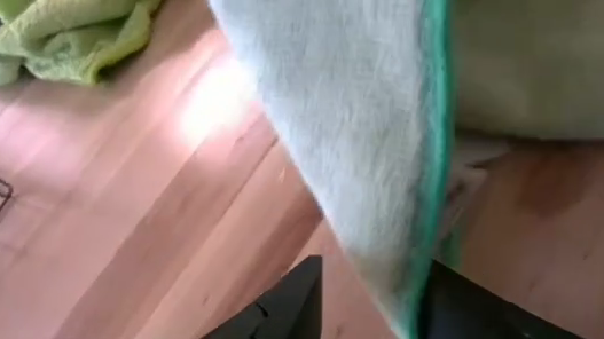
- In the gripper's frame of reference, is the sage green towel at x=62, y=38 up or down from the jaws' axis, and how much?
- Move the gripper 7.9cm up.
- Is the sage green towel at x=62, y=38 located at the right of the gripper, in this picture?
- nope
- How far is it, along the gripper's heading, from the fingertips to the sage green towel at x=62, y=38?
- That'd be 17.5cm.
